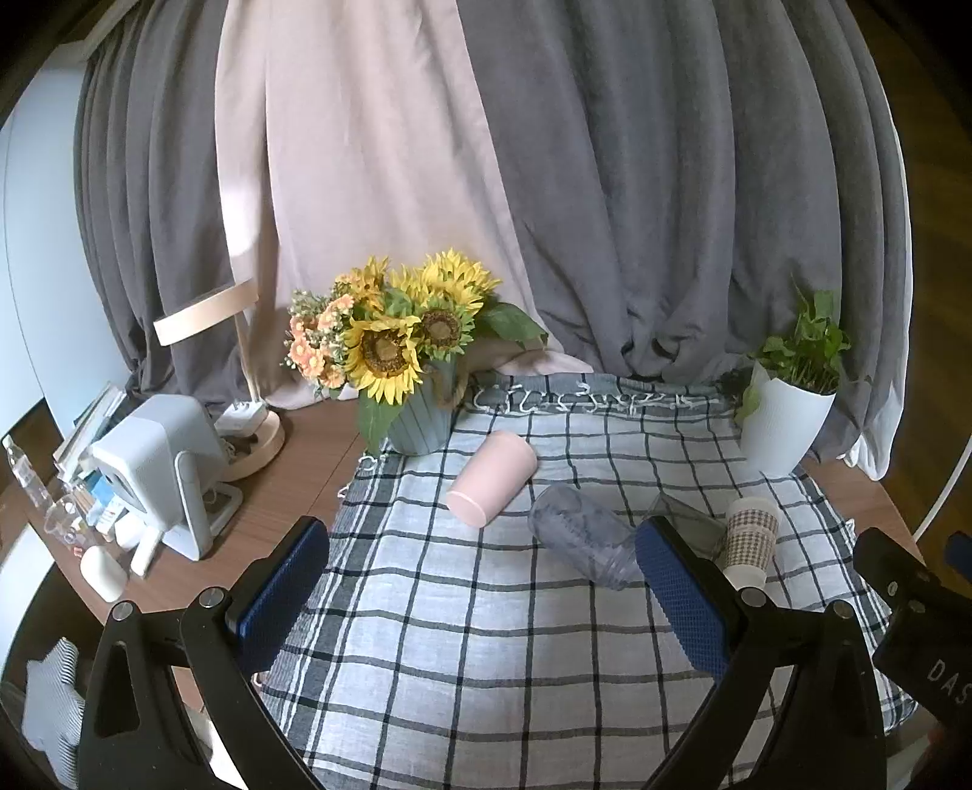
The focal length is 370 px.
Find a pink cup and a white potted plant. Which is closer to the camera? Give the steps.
Pink cup: at (493, 478), depth: about 41.3 cm
White potted plant: at (786, 401), depth: about 36.4 cm
Compare the depths: 36.4 < 41.3
Closer: white potted plant
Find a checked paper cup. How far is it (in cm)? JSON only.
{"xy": [751, 539], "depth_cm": 29.3}
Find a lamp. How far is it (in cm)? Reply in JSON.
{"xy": [209, 312], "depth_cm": 38.4}
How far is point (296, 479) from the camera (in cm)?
51.3
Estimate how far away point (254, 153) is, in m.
0.424
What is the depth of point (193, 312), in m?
0.368
